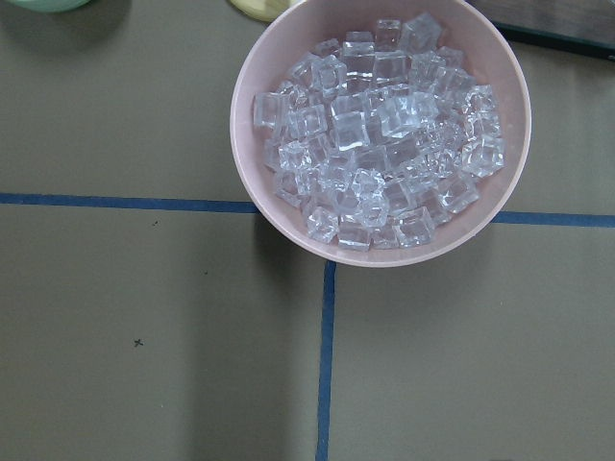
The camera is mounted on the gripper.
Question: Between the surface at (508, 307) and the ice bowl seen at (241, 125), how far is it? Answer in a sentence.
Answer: The ice bowl seen at (241, 125) and the surface at (508, 307) are 26.8 cm apart.

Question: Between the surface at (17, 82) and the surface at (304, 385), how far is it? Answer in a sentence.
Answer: The surface at (304, 385) and the surface at (17, 82) are 39.2 cm apart.

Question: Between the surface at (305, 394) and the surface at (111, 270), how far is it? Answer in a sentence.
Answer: The surface at (111, 270) and the surface at (305, 394) are 20.5 cm apart.

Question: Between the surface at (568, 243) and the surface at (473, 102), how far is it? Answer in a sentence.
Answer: The surface at (473, 102) and the surface at (568, 243) are 15.5 cm apart.

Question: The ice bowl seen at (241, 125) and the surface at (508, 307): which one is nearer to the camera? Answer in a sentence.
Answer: In the depth comparison of the ice bowl seen at (241, 125) and the surface at (508, 307), the closer one is the ice bowl seen at (241, 125).

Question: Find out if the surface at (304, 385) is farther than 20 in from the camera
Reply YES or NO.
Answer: NO

